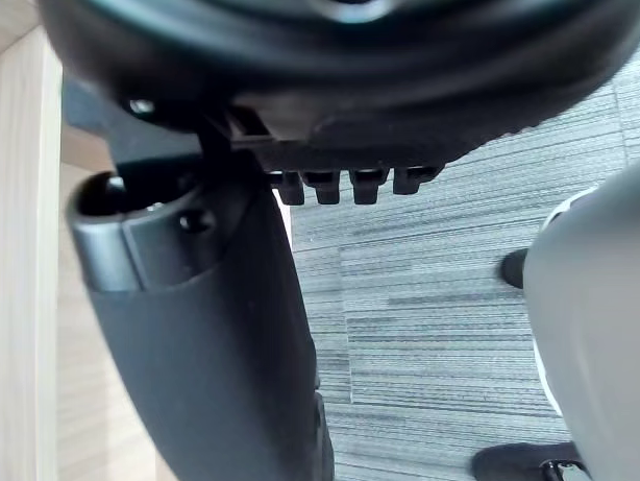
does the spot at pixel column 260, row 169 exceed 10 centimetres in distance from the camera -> No
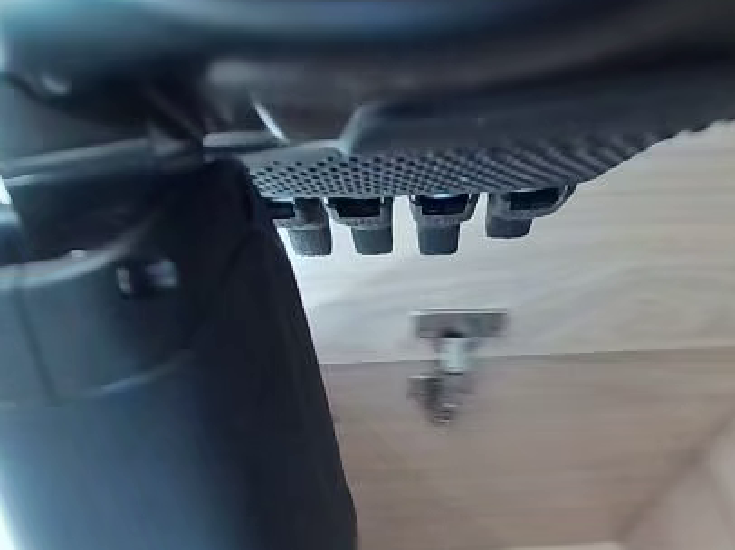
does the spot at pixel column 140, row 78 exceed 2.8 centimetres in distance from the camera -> Yes
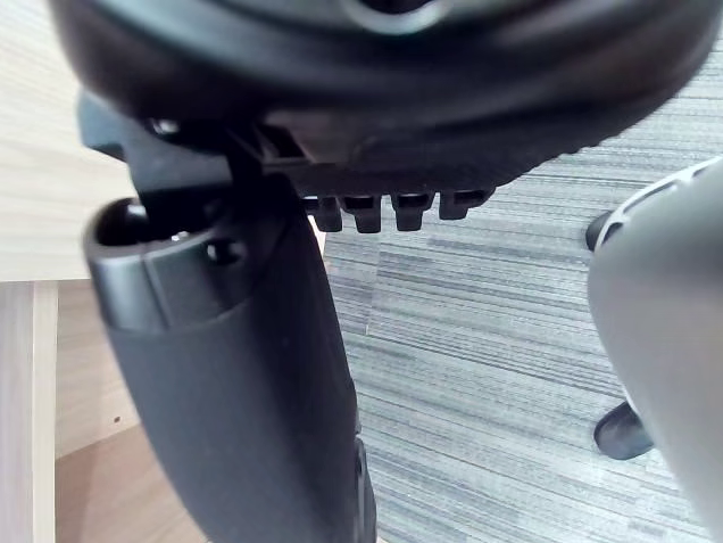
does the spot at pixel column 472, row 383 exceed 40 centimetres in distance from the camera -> Yes
